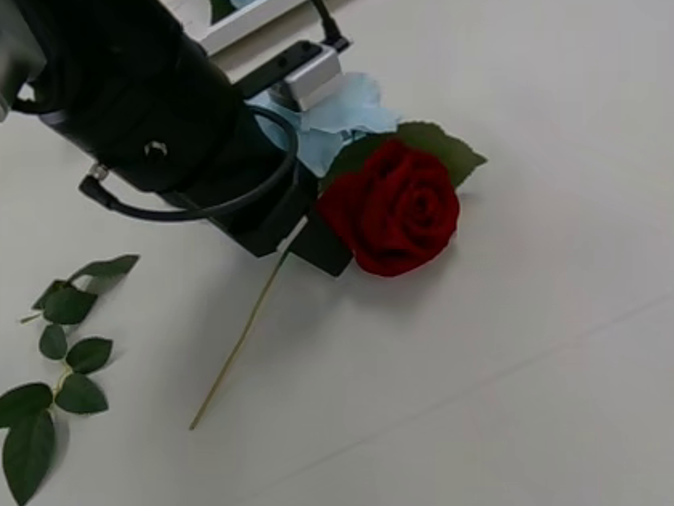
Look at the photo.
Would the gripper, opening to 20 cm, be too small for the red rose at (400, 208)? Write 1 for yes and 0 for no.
0
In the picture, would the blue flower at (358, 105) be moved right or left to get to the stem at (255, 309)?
Left.
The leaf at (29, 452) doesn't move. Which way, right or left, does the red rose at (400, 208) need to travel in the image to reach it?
Left.
